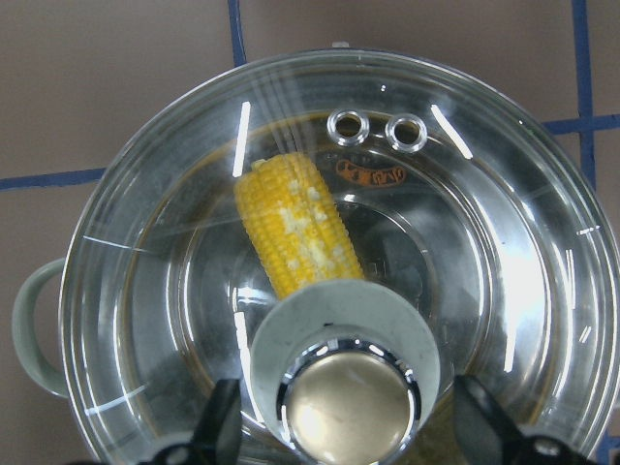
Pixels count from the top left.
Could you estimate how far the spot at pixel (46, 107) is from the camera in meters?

Maybe 0.327 m.

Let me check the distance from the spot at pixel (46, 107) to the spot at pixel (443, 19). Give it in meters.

Roughly 0.293 m.

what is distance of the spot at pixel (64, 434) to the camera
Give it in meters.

Roughly 0.345 m from the viewpoint.

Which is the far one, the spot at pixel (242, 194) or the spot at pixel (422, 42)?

Probably the spot at pixel (422, 42).

